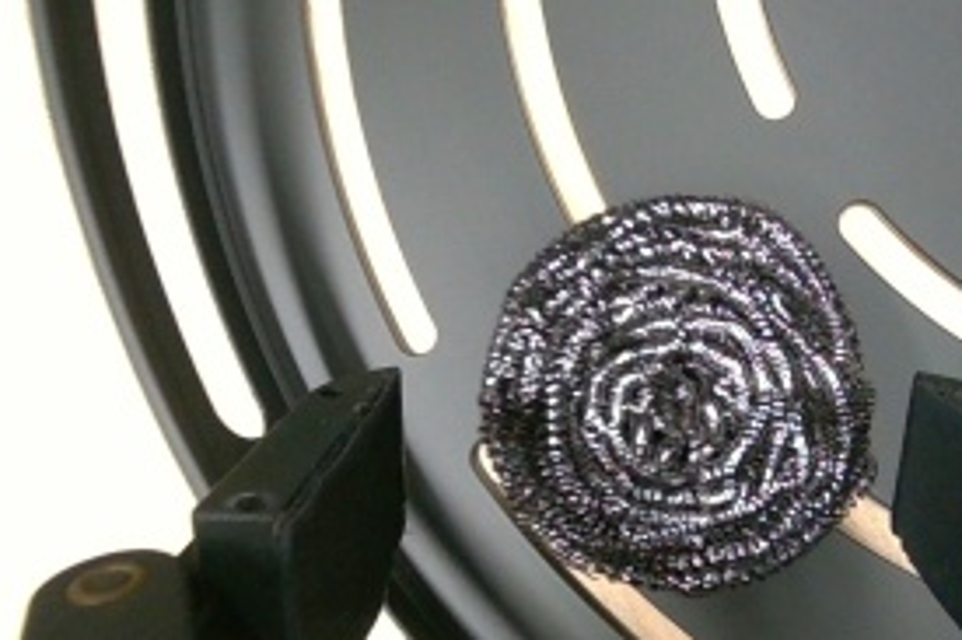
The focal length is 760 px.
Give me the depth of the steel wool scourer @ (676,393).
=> The steel wool scourer @ (676,393) sits 0.104m from the camera.
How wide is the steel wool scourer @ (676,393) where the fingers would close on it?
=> The steel wool scourer @ (676,393) has a width of 0.054m.
